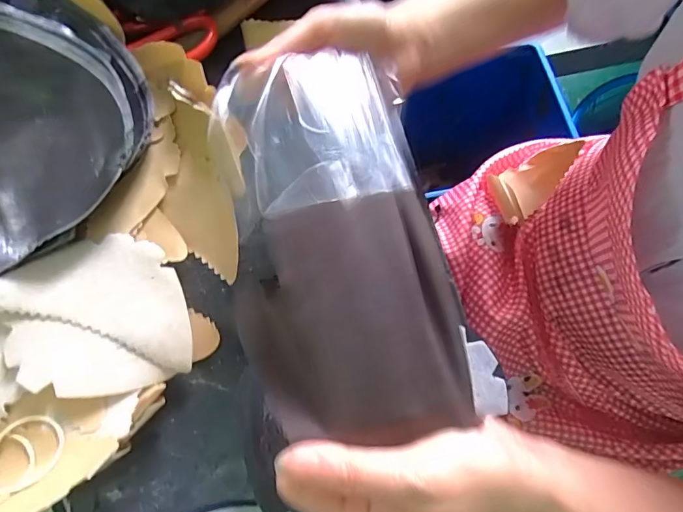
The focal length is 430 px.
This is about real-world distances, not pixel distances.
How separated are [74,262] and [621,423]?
0.49 metres

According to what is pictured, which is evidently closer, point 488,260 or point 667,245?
point 667,245

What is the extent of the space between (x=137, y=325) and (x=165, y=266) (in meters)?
0.04

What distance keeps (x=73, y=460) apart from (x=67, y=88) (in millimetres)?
256

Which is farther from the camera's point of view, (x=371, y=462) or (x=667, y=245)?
(x=667, y=245)

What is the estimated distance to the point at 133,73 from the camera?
12.81 inches

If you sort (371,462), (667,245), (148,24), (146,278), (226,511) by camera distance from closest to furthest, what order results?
(371,462), (667,245), (226,511), (146,278), (148,24)

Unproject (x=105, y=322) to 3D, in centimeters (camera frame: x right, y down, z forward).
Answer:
(-16.6, 4.7, 30.0)

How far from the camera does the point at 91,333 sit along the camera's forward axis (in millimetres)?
298

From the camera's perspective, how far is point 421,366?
0.656 feet

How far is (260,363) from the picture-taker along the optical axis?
24.2 centimetres

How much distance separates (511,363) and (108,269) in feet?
1.15

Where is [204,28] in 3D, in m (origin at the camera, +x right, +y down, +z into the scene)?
(-0.119, -0.198, 0.372)

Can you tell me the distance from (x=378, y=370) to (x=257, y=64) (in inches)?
7.10

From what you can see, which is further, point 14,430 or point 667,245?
point 14,430

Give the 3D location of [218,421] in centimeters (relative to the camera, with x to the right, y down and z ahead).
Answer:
(-8.7, 11.7, 30.2)

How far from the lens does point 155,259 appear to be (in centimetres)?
31.5

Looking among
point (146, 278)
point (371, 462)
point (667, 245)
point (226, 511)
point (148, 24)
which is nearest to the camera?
point (371, 462)

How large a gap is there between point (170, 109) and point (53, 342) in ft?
0.63

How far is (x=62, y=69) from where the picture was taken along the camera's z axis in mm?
312

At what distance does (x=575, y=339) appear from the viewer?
0.38 meters

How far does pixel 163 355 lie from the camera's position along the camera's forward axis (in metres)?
0.29

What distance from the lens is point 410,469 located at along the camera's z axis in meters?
0.19
